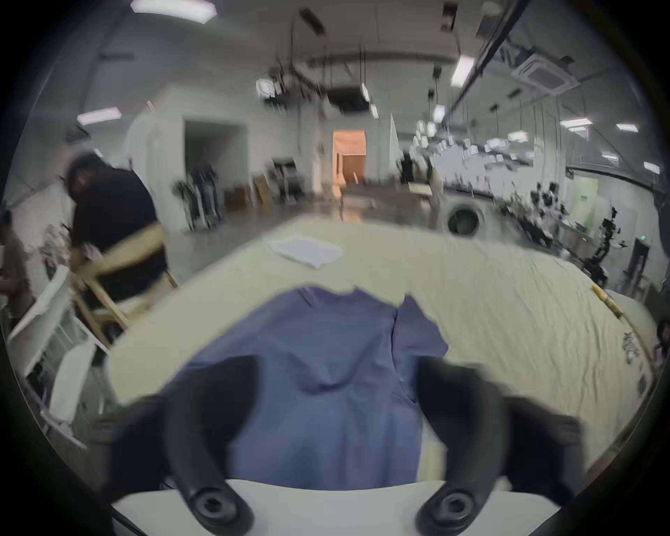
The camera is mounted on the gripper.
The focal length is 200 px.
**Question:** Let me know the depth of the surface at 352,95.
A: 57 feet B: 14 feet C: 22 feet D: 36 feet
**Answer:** B

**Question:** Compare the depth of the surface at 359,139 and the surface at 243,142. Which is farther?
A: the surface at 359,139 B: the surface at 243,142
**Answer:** A

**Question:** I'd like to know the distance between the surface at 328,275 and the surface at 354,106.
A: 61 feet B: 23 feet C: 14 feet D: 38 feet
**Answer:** B

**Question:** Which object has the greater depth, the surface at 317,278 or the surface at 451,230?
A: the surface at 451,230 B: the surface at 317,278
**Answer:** A

